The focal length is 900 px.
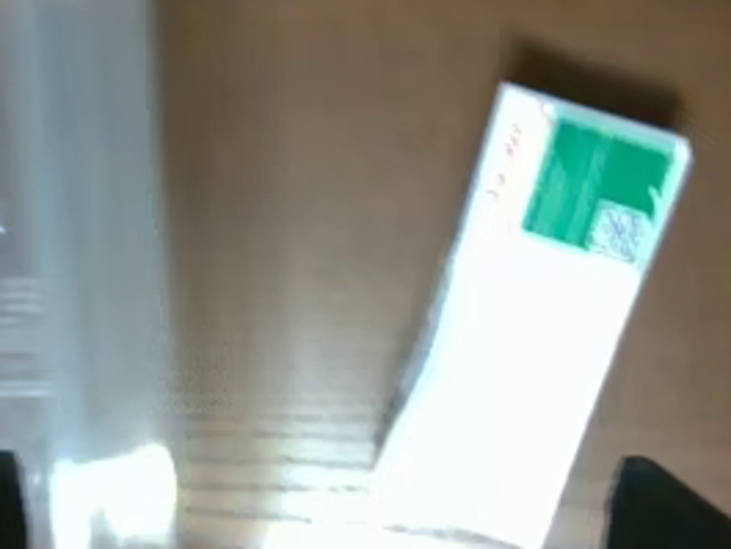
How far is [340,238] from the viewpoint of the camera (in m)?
0.273

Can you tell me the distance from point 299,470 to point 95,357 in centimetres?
7.4

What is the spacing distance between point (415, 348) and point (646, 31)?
11.5cm

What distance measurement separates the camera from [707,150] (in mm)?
260

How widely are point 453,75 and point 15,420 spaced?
7.07 inches

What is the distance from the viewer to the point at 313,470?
288 mm

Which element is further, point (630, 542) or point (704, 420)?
point (704, 420)

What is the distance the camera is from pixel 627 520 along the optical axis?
0.307 ft

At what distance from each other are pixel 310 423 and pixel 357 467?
0.020 metres

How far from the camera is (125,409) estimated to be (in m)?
0.288

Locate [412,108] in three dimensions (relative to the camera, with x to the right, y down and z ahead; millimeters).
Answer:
(14, -49, 264)

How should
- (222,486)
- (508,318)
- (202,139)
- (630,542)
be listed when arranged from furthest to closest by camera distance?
1. (222,486)
2. (202,139)
3. (508,318)
4. (630,542)

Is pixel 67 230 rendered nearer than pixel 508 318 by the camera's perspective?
No

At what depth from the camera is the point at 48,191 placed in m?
0.277

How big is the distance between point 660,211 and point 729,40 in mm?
57

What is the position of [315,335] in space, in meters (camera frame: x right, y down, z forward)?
(-0.016, 0.018, 0.279)

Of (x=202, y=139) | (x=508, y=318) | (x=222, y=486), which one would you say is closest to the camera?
(x=508, y=318)

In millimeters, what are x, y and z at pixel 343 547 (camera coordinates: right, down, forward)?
(-8, 86, 292)

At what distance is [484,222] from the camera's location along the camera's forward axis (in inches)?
9.53

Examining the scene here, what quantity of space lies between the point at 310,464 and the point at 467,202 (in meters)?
0.096

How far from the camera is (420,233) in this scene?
271 millimetres

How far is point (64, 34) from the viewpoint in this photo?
0.267 metres

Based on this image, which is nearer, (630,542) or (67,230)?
(630,542)
